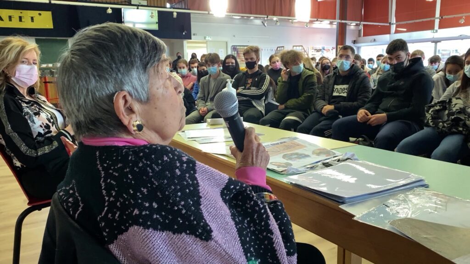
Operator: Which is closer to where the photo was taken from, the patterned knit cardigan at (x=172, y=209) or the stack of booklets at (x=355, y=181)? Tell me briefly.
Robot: Pretty sure it's the patterned knit cardigan.
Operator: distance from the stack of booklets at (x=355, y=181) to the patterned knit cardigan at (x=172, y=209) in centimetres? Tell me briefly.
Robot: Somewhere around 52.7 centimeters.
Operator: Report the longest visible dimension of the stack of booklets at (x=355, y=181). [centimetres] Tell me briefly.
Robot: 34.9 centimeters or so.
